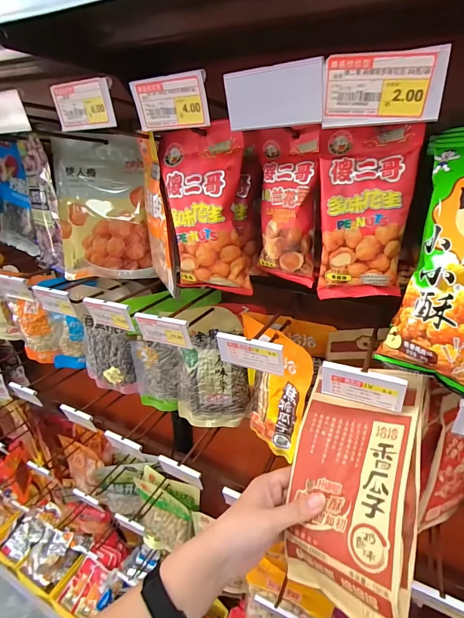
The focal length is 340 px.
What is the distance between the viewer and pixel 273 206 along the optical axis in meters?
0.37

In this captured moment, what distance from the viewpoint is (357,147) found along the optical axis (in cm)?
31.1

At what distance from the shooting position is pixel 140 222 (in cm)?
58.9

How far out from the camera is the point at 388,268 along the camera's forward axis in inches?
13.22

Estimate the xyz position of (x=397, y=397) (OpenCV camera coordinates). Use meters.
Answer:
(0.162, 0.087, 0.332)

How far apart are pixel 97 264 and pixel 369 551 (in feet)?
1.80

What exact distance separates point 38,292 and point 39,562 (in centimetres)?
119.1

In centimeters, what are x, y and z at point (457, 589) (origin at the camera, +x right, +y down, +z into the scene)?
(44.6, 55.6, 67.3)

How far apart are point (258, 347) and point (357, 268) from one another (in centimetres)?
13.5

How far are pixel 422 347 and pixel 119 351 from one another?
53.0 centimetres

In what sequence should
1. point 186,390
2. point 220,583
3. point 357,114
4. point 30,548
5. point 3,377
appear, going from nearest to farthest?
point 357,114, point 220,583, point 186,390, point 3,377, point 30,548

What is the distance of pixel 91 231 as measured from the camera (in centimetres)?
57.5

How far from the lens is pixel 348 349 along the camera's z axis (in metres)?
0.50

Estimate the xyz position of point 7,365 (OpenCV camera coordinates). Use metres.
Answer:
(-0.661, 0.165, 0.999)

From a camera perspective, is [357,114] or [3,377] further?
[3,377]

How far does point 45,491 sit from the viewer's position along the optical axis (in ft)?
3.89

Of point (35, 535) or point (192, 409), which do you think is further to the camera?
point (35, 535)

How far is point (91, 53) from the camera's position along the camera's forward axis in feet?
1.54

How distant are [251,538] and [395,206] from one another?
0.36 m

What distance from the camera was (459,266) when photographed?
25.4 centimetres

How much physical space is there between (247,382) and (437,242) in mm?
422

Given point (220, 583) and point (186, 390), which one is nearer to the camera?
point (220, 583)

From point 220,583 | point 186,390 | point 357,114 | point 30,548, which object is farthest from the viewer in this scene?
point 30,548
